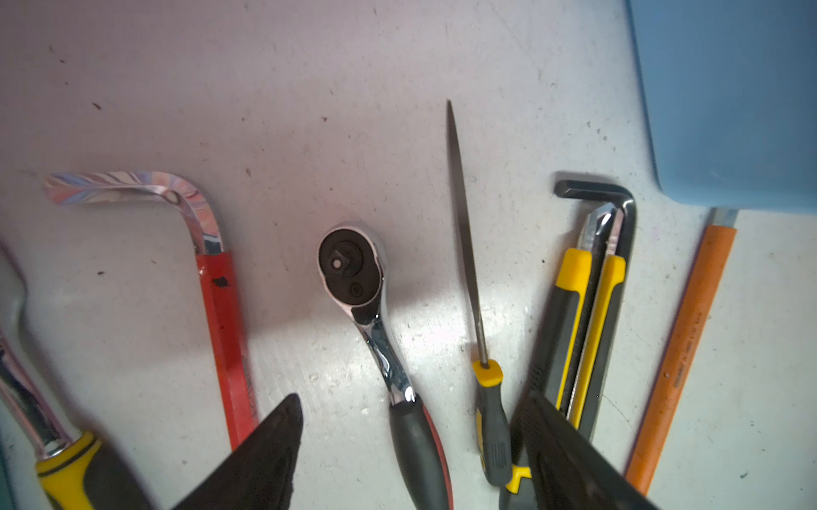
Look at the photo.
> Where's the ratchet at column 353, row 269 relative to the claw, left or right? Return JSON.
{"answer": "left"}
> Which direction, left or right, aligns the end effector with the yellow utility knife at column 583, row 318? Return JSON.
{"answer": "right"}
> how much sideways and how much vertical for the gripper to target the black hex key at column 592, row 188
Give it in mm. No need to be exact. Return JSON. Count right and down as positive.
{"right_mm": 86, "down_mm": -52}
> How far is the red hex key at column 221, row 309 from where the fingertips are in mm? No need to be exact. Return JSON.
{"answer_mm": 81}
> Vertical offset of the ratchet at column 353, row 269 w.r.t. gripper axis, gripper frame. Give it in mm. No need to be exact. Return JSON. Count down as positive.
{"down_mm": -32}
